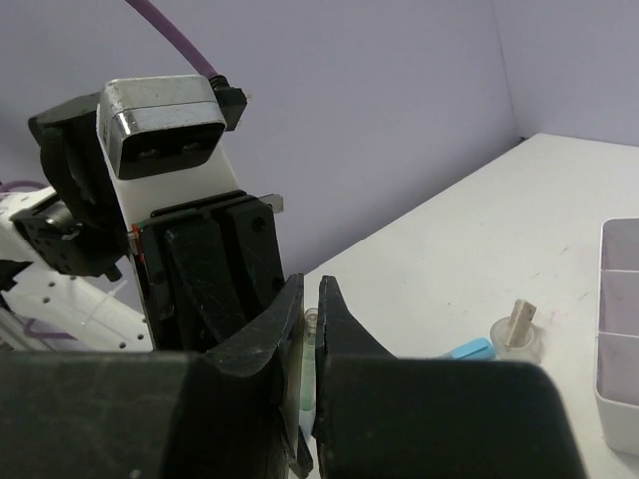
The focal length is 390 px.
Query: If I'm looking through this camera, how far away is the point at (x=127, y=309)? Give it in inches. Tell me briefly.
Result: Depth: 17.5 inches.
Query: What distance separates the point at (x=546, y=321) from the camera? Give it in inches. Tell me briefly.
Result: Around 16.9 inches.
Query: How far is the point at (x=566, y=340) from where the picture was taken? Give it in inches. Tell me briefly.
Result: That's 15.9 inches.
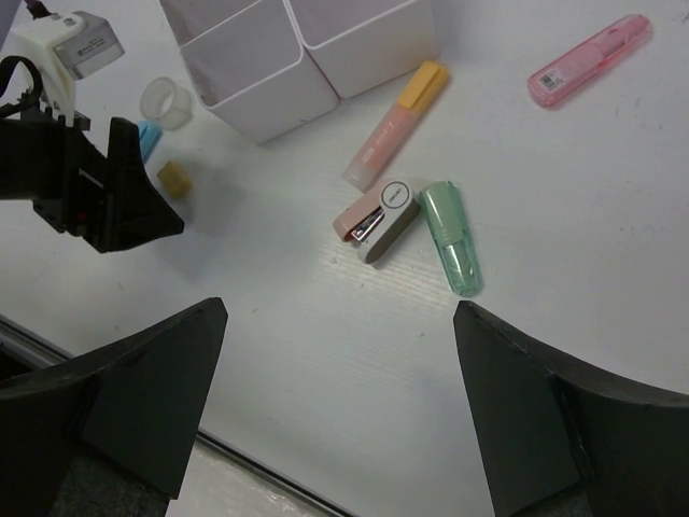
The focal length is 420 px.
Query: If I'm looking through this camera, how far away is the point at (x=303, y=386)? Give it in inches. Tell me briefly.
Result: Depth: 13.1 inches.
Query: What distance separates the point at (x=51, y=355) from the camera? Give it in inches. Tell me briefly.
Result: Around 17.3 inches.
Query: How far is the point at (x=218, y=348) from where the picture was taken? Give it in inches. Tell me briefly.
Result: That's 5.7 inches.
